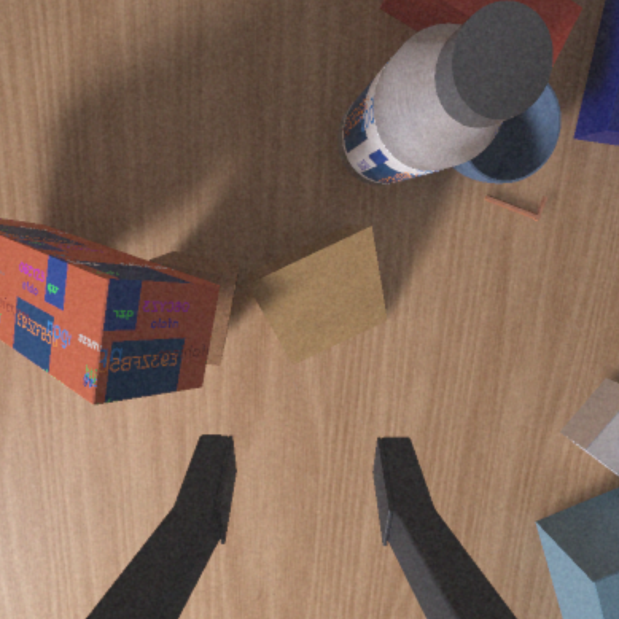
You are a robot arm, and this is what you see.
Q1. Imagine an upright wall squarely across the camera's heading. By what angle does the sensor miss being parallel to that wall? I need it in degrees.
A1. 78

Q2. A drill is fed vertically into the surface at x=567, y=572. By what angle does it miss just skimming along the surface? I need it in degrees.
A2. 0

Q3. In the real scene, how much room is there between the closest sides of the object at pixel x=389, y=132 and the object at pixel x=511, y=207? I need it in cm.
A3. 5

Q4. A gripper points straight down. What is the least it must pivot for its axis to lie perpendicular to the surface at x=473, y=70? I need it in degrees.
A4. 0

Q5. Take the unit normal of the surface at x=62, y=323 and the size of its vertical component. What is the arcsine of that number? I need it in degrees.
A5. 46

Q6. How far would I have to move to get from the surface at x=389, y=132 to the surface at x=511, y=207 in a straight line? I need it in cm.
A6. 14

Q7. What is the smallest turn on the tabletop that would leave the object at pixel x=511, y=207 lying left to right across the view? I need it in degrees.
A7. 19

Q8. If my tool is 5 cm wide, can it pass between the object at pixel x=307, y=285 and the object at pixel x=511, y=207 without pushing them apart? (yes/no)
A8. yes

